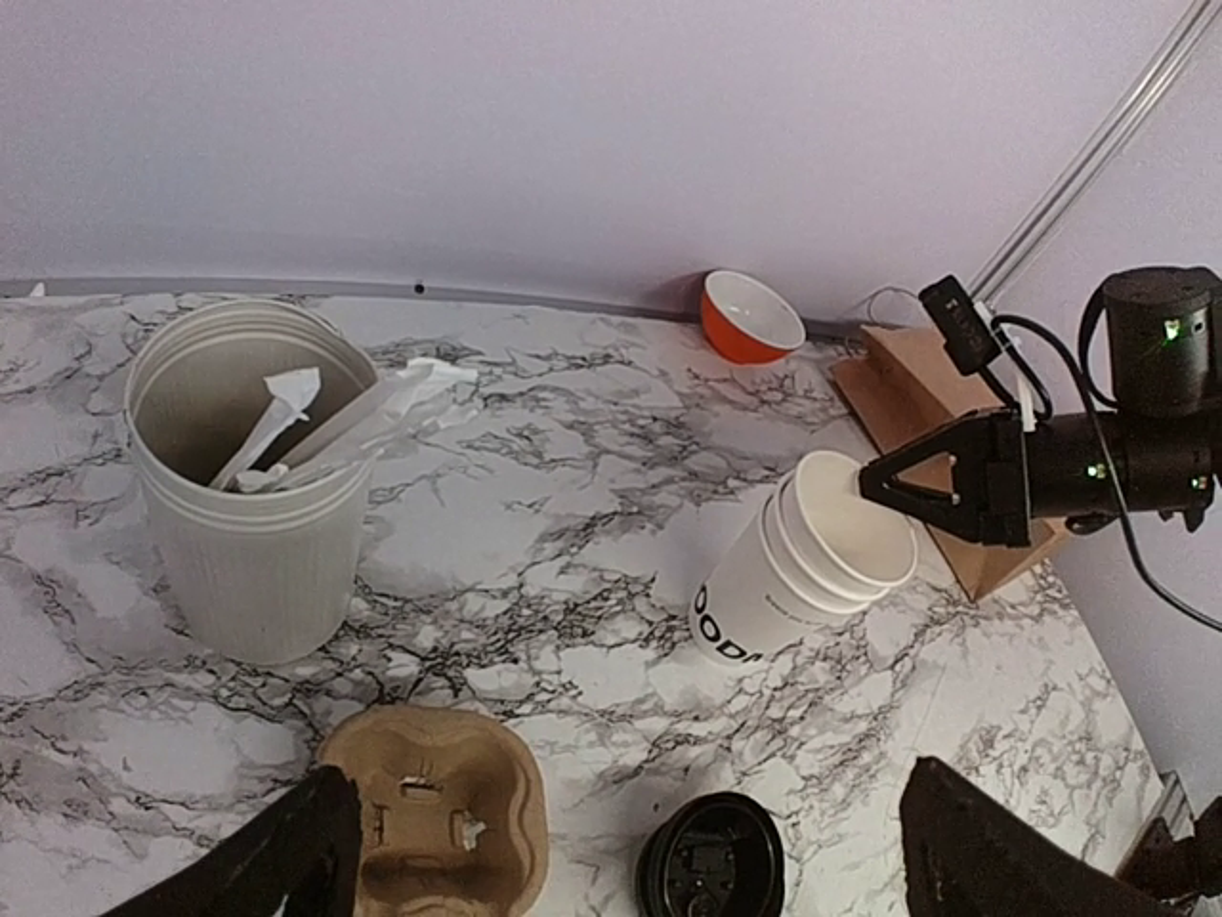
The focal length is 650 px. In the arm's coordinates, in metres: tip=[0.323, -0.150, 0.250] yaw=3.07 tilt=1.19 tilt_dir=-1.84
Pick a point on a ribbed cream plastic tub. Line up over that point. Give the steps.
Ribbed cream plastic tub: at (260, 564)
Going straight down, the gripper lands at: (428, 880)
Error right in the picture ≈ -0.093 m
Error up in the picture ≈ 0.100 m
Picture right, in the arm's axes = (cos(yaw), sin(yaw)) = (cos(3.07), sin(3.07)) = (-0.997, 0.072)
Picture up, in the arm's axes = (-sin(yaw), cos(yaw)) = (-0.072, -0.997)
Move = error right × picture right + error up × picture up = -0.093 × (-0.997, 0.072) + 0.100 × (-0.072, -0.997) = (0.086, -0.106) m
Goal = tip + move = (0.323, -0.150) + (0.086, -0.106) = (0.409, -0.256) m
Length of the move = √(0.086² + (-0.106)²) = 0.136 m
Lined up before the move (within 0.02 m)? 0.136 ≥ 0.02, so no
